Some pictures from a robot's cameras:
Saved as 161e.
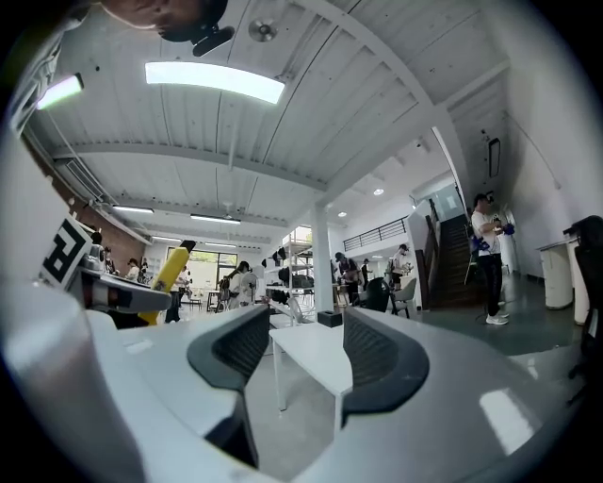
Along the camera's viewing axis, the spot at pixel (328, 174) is 2.30 m out.
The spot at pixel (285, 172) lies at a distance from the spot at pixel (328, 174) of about 0.72 m.
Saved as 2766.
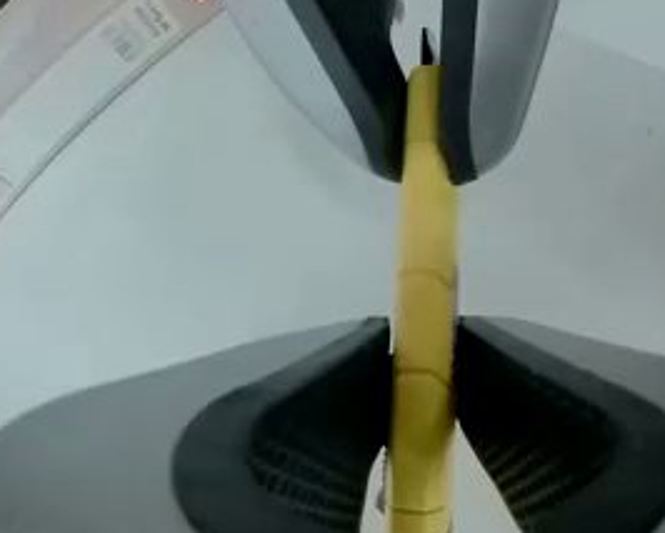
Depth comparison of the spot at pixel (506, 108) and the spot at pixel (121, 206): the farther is the spot at pixel (121, 206).
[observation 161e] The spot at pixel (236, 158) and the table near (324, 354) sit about 2.38 m from each other.
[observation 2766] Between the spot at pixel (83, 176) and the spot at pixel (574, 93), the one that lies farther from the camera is the spot at pixel (83, 176).
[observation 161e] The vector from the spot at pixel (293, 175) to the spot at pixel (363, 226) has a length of 6.19 m.
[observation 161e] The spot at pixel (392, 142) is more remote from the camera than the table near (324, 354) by 0.77 m.
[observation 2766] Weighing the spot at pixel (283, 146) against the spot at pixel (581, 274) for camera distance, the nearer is the spot at pixel (581, 274).
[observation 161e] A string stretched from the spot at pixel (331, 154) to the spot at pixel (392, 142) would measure 0.84 m.
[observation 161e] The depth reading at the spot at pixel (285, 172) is 2.14 m.
